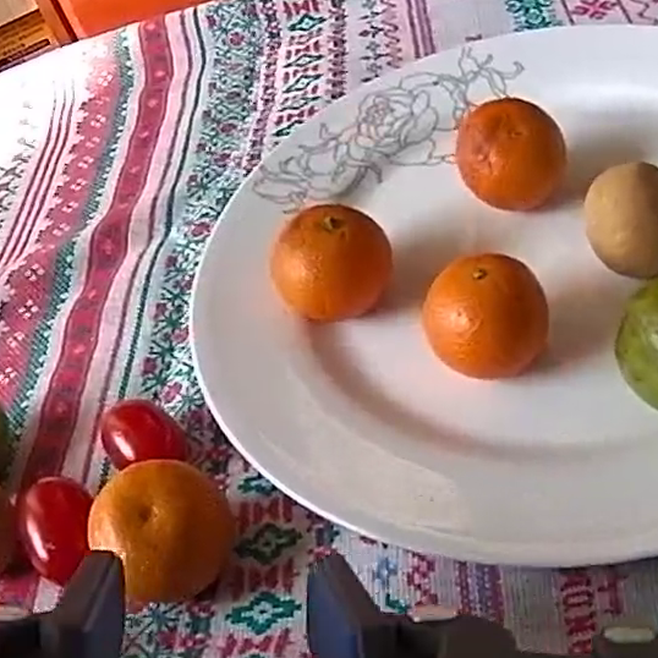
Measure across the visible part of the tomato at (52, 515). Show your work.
Physical span ≈ 2.6 cm
Endpoints: (49, 578), (55, 476)
Apparent span = √((55 - 49)² + (578 - 476)²) = 102 px
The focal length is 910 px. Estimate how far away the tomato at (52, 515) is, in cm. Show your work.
Depth = focal length · physical span / apparent span = 910 · 2.6 / 102 = 23.2 cm
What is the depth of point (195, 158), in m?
0.33
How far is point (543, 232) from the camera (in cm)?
23.4
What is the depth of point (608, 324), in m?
0.20
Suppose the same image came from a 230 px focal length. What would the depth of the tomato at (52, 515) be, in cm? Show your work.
Depth = focal length · physical span / apparent span = 230 · 2.6 / 102 = 5.9 cm
